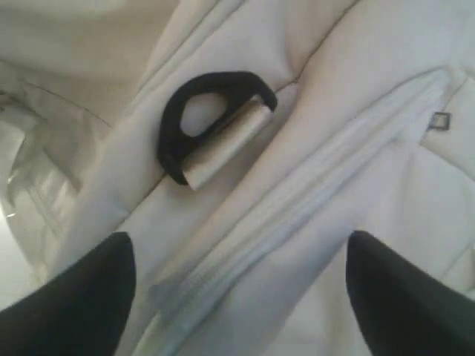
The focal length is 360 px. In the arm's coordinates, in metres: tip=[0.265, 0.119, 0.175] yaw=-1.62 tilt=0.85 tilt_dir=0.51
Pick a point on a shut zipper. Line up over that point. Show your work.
Shut zipper: pixel (297, 200)
Spot straight below the gripper: (241, 264)
Error right in the image ~ 0.020 m
Error up in the image ~ 0.020 m
Image right, in the arm's axes = (cos(yaw), sin(yaw)) = (cos(-1.62), sin(-1.62)) = (-0.049, -0.999)
Image up, in the arm's axes = (-sin(yaw), cos(yaw)) = (0.999, -0.049)
Move = error right * image right + error up * image up = 0.020 * (-0.049, -0.999) + 0.020 * (0.999, -0.049) = (0.019, -0.021) m
New position = tip + move = (0.265, 0.119) + (0.019, -0.021) = (0.284, 0.098) m
Distance to move = sqrt(0.019**2 + (-0.021)**2) = 0.028 m
Lined up before the move (within 0.02 m)? 0.028 >= 0.02, so no
